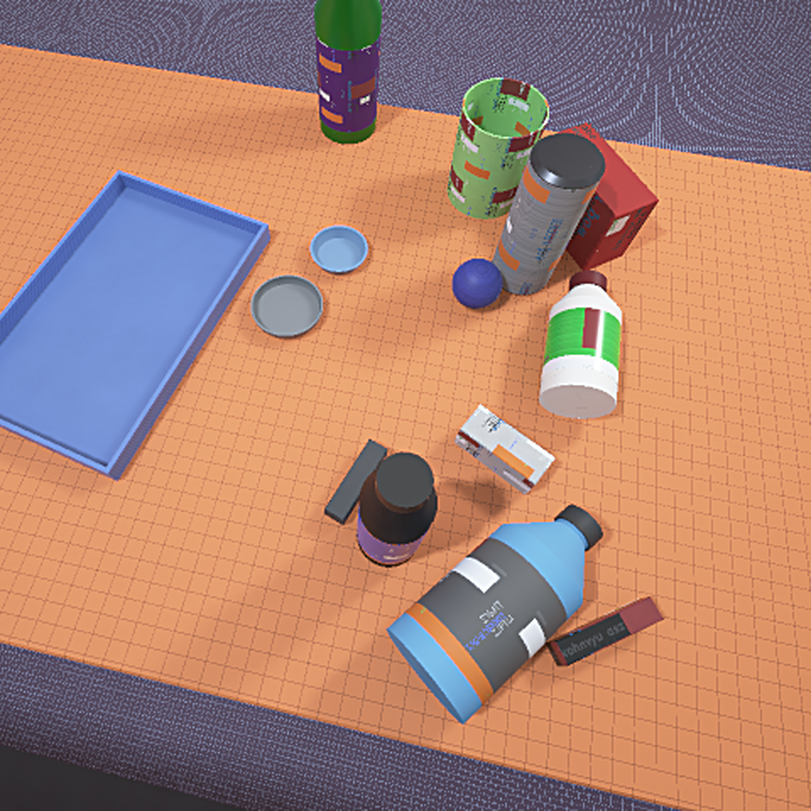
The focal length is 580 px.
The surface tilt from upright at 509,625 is 73 degrees.
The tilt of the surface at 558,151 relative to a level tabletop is 0 degrees.
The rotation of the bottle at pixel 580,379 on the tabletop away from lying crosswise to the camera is 78 degrees.
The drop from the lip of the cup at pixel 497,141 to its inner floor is 4 in.
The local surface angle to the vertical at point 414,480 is 90 degrees.
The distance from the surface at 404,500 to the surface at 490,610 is 4 in.
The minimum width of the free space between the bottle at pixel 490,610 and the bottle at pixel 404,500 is 1 in.
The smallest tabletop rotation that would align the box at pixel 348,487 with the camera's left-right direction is 61 degrees.
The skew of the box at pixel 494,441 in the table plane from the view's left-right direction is 38 degrees.
